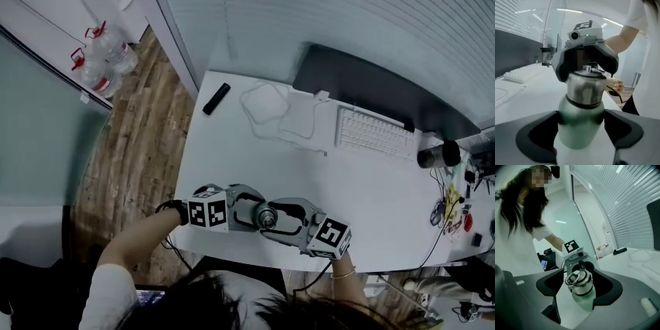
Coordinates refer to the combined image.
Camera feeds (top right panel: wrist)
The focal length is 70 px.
Query: Camera distance of the lid located at (586, 88)? Report lengths in cm. Round it. Reply in plain English.
Result: The lid located at (586, 88) sits 8 cm from the camera.
Query: How far do you reckon pixel (617, 90) is from the lid located at (586, 88)? Report lengths in cm. Round it. Reply in plain English.
Result: Measured in 3D, the distance from pixel (617, 90) to the lid located at (586, 88) is 209 cm.
Query: depth check: pixel (524, 53) beyond pixel (577, 121)?
Result: Yes
